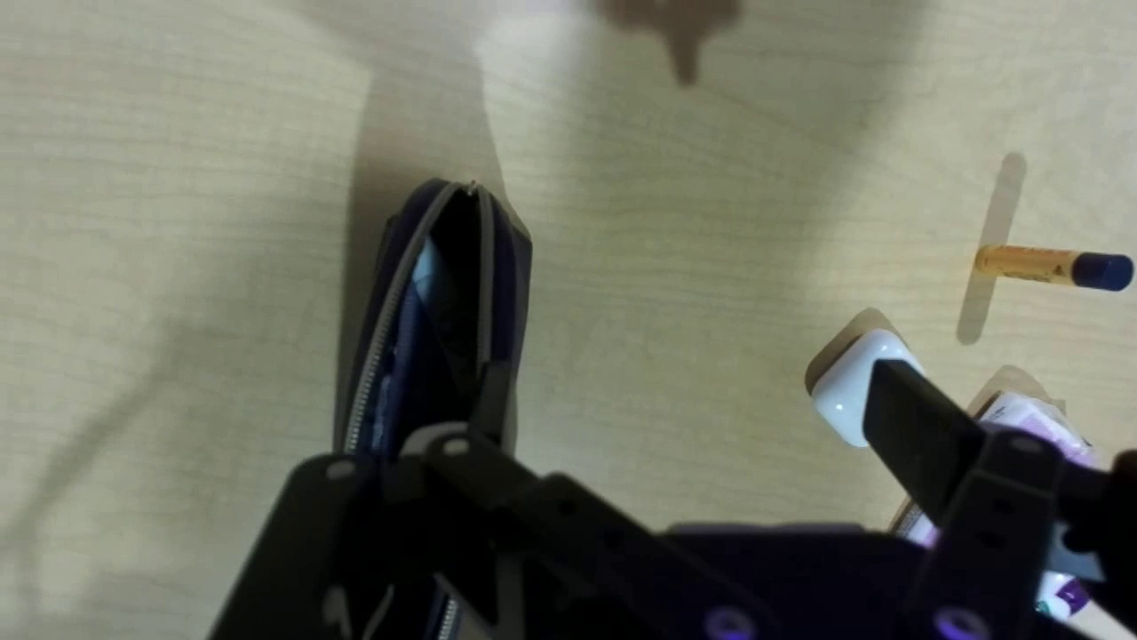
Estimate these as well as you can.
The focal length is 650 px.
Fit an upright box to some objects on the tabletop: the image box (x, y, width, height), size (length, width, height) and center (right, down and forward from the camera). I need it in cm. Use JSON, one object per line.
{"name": "orange glue stick", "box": [974, 245, 160, 47], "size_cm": [1.6, 1.5, 6.6], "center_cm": [21.9, -2.5, 30.1]}

